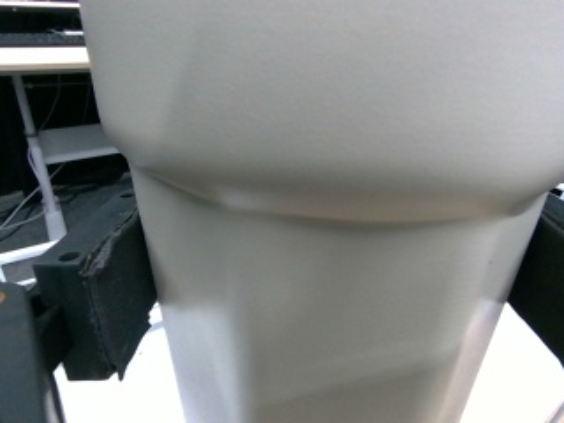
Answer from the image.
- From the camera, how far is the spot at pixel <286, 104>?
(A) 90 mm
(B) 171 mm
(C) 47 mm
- (C)
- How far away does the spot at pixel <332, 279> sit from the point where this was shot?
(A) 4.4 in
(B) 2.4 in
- (B)
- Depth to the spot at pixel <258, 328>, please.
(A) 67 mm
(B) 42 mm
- (A)
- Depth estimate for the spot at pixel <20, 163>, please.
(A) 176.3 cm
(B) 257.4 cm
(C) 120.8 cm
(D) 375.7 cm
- (A)
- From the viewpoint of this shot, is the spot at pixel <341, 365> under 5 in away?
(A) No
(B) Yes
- (B)
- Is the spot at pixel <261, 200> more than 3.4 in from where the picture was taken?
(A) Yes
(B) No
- (B)
